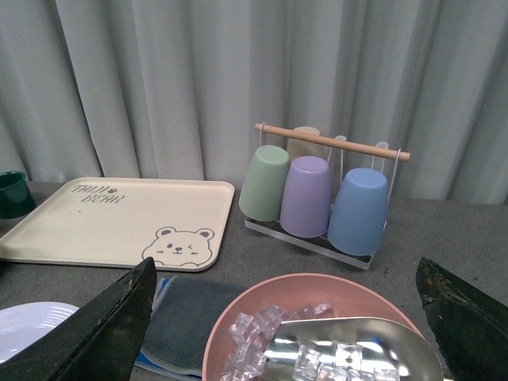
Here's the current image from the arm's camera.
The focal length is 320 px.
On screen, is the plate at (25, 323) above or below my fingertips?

below

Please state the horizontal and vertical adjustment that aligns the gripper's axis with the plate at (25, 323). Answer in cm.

left 29.2 centimetres, down 26.3 centimetres

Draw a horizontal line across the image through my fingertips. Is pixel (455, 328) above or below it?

below

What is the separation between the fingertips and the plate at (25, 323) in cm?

43.1 centimetres

